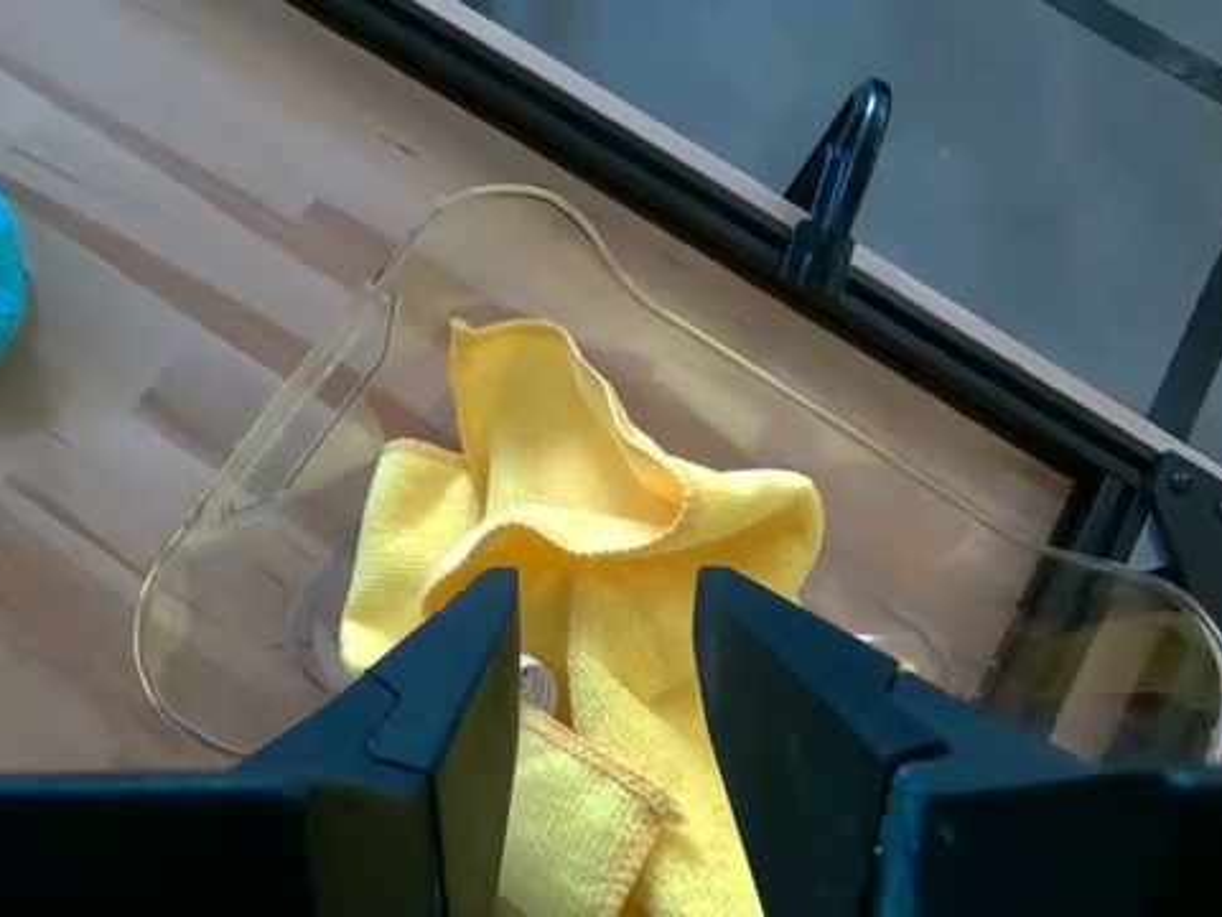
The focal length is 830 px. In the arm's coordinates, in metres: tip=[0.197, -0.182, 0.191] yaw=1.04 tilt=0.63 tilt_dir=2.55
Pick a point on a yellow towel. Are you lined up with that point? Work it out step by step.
Yellow towel: at (566, 548)
Going straight down, the gripper lands at: (561, 643)
Offset right in the picture ~ 0.001 m
Offset up in the picture ~ 0.022 m
Picture right, in the arm's axes = (cos(yaw), sin(yaw)) = (cos(1.04), sin(1.04)) = (0.506, 0.862)
Picture up, in the arm's axes = (-sin(yaw), cos(yaw)) = (-0.862, 0.506)
Move = offset right * picture right + offset up * picture up = 0.001 * (0.506, 0.862) + 0.022 * (-0.862, 0.506) = (-0.018, 0.012) m
Goal = tip + move = (0.197, -0.182) + (-0.018, 0.012) = (0.179, -0.170) m
Length of the move = sqrt((-0.018)**2 + 0.012**2) = 0.022 m
Lined up (within 0.02 m)? 0.022 >= 0.02, so no
